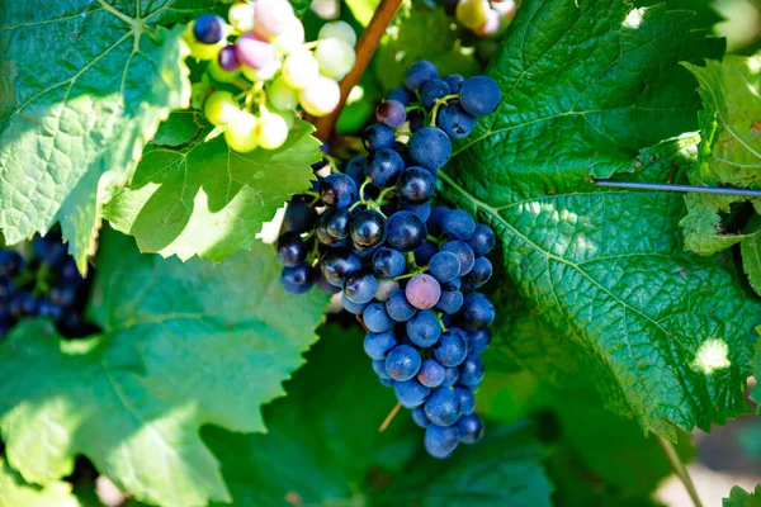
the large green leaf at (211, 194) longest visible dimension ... 8.3 cm
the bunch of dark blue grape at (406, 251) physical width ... 8.2 cm
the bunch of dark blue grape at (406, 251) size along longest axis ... 14.1 cm
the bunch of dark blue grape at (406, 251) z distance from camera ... 39.1 cm
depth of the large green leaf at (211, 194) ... 39.2 cm
